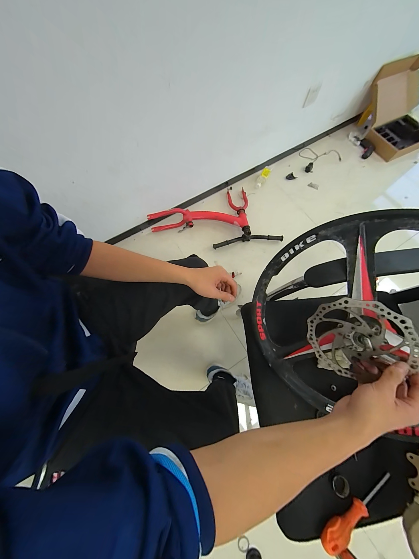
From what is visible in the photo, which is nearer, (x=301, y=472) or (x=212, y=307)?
(x=301, y=472)

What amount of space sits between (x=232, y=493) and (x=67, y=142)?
1.17 metres

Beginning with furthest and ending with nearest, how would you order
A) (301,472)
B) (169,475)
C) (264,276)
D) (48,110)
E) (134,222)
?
(134,222)
(48,110)
(264,276)
(301,472)
(169,475)

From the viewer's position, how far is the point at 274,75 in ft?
2.46

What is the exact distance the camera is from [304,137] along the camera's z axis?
129.2 centimetres

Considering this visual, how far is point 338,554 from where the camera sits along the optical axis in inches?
12.79

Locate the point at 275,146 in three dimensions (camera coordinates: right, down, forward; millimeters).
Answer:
(425, -852, 1170)

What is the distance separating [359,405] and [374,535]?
3.113 feet

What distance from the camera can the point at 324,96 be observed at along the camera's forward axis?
3.606 feet

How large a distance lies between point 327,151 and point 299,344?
5.180 feet

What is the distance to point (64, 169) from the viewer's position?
84.3 cm

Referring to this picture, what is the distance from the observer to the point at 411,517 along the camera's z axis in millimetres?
316

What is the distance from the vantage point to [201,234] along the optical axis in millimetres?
1133

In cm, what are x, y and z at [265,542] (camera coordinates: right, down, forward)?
(20.8, 97.8, 67.9)

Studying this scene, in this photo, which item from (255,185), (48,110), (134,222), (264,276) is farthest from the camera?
(255,185)

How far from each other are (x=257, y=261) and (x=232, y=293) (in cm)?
65.7

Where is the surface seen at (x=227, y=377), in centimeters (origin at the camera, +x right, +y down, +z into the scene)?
(7.6, 40.2, 75.1)

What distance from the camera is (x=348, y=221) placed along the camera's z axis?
307 millimetres

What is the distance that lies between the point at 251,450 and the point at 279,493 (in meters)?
0.04

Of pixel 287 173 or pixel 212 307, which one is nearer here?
pixel 212 307

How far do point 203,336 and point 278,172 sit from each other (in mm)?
1209

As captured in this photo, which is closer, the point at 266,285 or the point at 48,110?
the point at 266,285

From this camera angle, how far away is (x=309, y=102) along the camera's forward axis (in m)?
1.06
